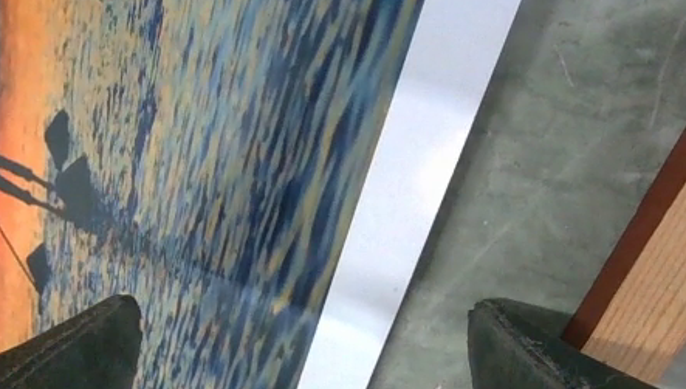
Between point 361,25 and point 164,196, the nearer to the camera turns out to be point 361,25.
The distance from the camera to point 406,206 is 14.8 centimeters.
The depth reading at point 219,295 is 17.2 centimeters.
